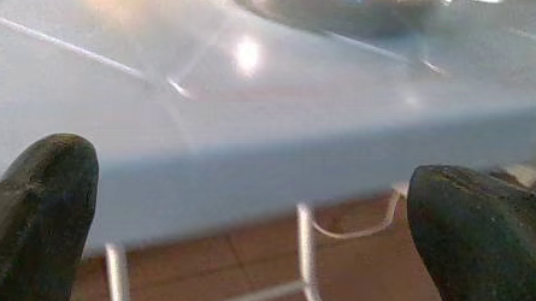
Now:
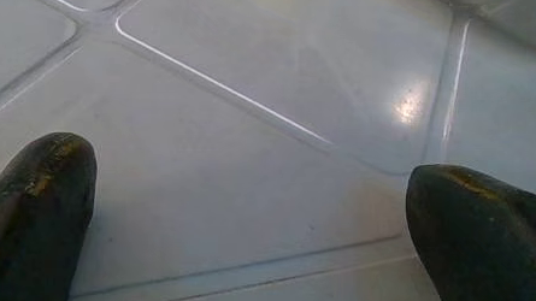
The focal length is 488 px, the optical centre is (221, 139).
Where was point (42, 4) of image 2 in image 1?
out of view
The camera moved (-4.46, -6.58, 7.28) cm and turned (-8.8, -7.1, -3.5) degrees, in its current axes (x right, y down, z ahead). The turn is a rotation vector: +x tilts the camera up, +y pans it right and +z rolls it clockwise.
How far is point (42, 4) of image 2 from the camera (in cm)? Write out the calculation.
Same point in image 1: out of view, so can't triangulate
Depth by eye ≈ 16.2 cm
